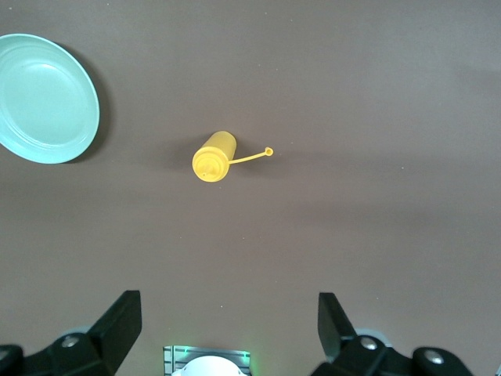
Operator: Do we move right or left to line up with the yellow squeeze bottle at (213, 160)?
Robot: Left
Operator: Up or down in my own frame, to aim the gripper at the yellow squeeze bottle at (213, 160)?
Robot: Up
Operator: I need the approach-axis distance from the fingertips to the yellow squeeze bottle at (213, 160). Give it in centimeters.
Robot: 22.7 cm
